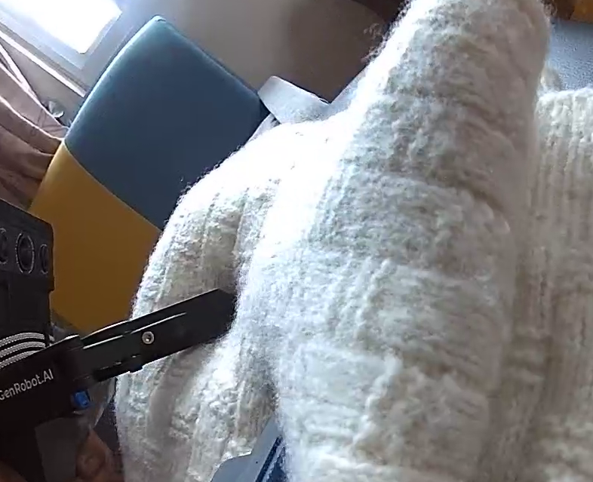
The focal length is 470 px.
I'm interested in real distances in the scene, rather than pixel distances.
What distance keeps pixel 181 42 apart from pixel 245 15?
30.1 cm

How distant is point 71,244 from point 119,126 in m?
0.321

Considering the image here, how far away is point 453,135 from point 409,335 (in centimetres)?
4.1

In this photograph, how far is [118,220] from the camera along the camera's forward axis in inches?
43.28

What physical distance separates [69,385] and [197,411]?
0.060 metres

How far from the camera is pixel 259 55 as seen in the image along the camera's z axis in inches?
49.96

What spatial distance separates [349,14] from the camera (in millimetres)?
1229

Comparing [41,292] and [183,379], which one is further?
[41,292]

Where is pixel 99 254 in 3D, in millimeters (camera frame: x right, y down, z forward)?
(-510, 23, 1123)

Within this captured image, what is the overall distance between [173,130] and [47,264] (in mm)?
841

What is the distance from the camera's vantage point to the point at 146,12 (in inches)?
47.46

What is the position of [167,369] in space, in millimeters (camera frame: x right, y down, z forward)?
(-53, 49, 175)

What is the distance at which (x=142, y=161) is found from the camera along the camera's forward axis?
1.064 meters

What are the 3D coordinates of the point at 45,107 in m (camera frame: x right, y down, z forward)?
(-0.746, -0.391, 1.173)

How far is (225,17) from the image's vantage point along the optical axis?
1.222 m

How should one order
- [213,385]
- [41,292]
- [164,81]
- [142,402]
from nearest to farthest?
[213,385] → [142,402] → [41,292] → [164,81]

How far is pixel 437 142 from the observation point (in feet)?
0.288

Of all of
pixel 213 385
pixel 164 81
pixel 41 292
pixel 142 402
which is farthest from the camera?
pixel 164 81

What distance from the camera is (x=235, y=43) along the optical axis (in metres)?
1.251

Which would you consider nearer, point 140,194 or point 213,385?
point 213,385

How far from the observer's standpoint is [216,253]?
196mm

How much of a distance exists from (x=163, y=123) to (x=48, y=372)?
963 millimetres

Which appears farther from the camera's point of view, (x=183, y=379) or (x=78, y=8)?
(x=78, y=8)
